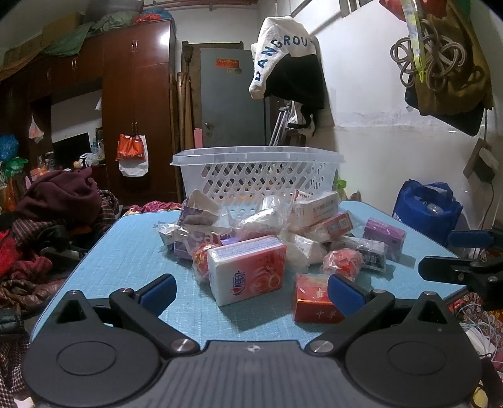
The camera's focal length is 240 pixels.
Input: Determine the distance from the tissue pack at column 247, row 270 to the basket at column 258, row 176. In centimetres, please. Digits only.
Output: 18.7
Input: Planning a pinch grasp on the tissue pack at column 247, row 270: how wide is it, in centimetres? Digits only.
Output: 7.6
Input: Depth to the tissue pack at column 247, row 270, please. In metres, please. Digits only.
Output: 0.214
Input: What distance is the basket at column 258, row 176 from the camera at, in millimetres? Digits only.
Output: 359
